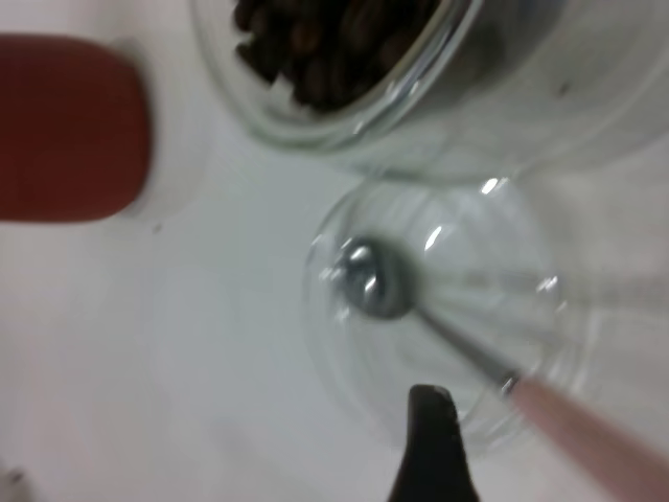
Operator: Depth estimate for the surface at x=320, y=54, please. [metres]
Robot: 0.125
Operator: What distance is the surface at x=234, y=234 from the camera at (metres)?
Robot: 0.286
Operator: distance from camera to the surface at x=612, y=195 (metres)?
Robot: 0.160
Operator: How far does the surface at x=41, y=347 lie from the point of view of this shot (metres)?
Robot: 0.496
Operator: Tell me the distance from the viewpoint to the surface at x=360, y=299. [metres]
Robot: 0.219
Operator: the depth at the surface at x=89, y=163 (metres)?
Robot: 0.311
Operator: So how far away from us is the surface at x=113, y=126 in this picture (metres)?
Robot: 0.313
